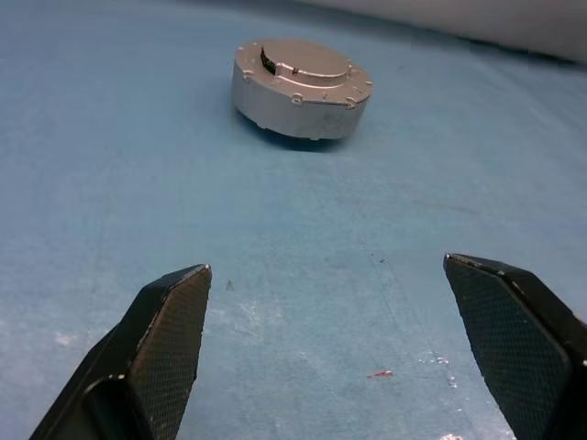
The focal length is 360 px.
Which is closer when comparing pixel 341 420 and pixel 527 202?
pixel 341 420

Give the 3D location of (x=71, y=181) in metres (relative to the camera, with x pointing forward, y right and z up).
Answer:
(0.212, -0.131, 0.024)

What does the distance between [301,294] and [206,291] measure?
0.324 feet

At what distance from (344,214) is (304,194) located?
1.15 inches

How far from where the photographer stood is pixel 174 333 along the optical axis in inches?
3.07

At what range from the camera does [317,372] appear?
0.168 metres

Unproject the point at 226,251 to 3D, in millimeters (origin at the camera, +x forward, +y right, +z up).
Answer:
(202, -37, -16)

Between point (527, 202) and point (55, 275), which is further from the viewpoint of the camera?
point (527, 202)

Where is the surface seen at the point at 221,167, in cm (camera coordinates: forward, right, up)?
(24.4, -4.8, 3.7)

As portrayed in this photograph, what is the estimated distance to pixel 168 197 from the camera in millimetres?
219

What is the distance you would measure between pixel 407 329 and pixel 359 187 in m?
0.107

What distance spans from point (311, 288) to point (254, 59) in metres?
0.168

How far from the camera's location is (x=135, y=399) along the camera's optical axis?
2.44 inches

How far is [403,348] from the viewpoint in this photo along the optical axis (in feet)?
0.607

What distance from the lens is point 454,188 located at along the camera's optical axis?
28.8 cm

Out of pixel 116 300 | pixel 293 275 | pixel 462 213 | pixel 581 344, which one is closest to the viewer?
pixel 581 344

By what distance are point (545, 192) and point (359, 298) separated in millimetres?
235

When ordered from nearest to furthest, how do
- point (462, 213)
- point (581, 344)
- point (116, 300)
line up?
point (581, 344) < point (116, 300) < point (462, 213)

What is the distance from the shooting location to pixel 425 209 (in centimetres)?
26.2

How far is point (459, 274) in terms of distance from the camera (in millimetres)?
99

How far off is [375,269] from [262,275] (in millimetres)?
69

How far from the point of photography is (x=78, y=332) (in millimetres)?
156

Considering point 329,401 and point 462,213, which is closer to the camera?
point 329,401
